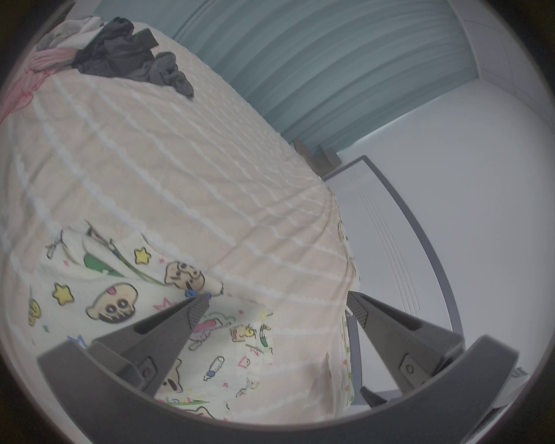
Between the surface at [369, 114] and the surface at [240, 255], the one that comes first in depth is the surface at [240, 255].
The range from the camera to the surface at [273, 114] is 110.7 cm.
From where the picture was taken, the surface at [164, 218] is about 19.8 cm away.
